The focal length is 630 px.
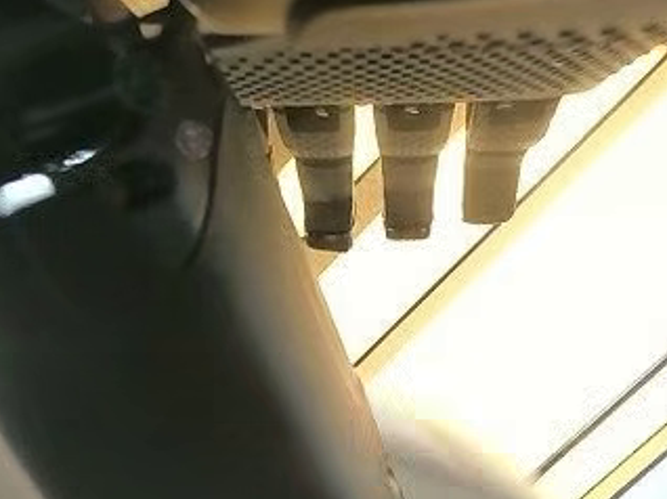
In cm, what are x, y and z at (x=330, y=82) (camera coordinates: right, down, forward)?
(0.0, -2.0, 8.0)

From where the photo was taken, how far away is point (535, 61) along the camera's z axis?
7.2cm

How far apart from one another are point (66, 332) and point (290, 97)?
1.70 inches

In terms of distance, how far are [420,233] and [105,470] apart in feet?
0.301

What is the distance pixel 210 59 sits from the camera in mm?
66

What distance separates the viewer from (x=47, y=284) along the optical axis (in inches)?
2.21

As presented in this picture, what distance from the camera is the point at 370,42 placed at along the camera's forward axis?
0.220 feet

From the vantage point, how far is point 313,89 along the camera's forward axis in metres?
0.083

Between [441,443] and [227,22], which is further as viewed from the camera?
[441,443]

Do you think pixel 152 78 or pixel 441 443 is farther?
pixel 441 443

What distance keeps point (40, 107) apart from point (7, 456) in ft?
0.334

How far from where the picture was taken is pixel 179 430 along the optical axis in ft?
0.200

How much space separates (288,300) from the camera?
6.6 centimetres

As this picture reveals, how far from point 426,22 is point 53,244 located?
1.54 inches

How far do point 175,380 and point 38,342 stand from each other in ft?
0.044

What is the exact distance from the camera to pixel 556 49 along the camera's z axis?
6.9 centimetres

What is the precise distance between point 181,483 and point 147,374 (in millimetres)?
15

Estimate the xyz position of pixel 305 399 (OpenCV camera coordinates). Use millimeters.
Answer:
(-3, 16, 65)

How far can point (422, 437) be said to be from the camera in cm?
12.0

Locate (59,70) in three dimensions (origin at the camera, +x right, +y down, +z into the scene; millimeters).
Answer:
(-22, -14, 54)
